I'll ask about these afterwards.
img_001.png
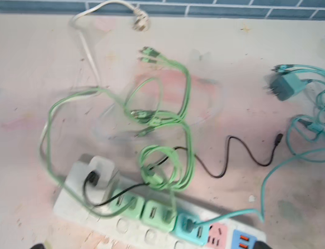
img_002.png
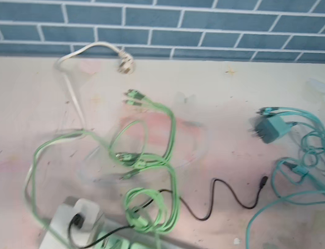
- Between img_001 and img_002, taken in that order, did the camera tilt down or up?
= up
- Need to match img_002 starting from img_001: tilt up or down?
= up
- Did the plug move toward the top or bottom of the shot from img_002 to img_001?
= top
